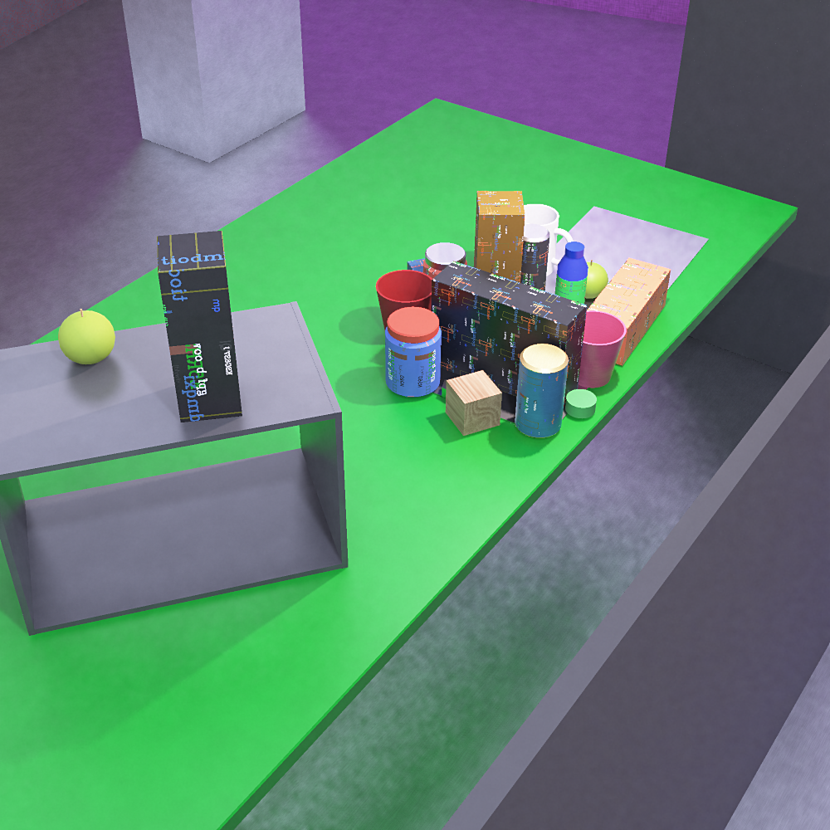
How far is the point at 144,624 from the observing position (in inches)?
56.00

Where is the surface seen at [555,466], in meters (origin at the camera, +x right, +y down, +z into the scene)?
(0.193, 0.070, 1.647)

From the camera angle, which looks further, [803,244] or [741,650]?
[803,244]

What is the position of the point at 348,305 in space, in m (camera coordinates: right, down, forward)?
(-0.109, -0.179, 1.952)

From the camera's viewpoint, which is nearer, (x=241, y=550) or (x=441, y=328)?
(x=241, y=550)

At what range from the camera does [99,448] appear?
1289 mm

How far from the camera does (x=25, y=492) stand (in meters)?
1.600

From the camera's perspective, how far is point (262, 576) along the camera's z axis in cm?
147.3

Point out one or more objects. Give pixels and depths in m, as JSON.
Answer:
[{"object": "box", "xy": [634, 300], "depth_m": 1.835}, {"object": "cup", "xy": [600, 354], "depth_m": 1.728}]

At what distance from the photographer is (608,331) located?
1.786 meters

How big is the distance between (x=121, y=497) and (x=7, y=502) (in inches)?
9.02

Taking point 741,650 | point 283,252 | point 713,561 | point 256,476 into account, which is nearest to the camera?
point 713,561

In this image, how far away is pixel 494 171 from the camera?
231.2 cm

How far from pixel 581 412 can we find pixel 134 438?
0.683 m

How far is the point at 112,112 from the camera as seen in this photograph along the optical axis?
393.9cm

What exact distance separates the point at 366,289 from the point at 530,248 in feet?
0.966

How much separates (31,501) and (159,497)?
0.546 ft

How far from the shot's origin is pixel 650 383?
2.819m
